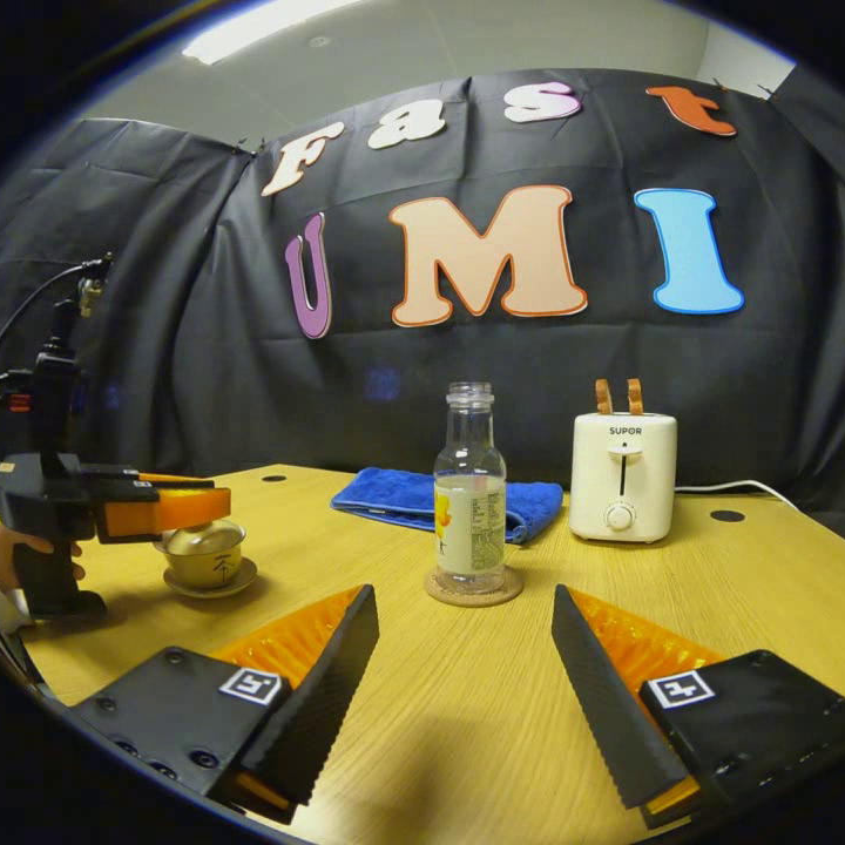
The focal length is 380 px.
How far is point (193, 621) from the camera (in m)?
0.199
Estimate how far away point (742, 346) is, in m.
0.490
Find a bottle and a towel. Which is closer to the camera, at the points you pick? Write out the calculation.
Bottle: pixel (467, 467), depth ≈ 28.6 cm
Towel: pixel (389, 494), depth ≈ 53.3 cm
Depths: 28.6 < 53.3
Closer: bottle
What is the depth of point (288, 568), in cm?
33.0
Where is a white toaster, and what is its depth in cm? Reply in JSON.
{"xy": [623, 441], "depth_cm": 37.9}
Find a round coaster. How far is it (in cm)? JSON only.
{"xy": [482, 600], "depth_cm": 28.6}
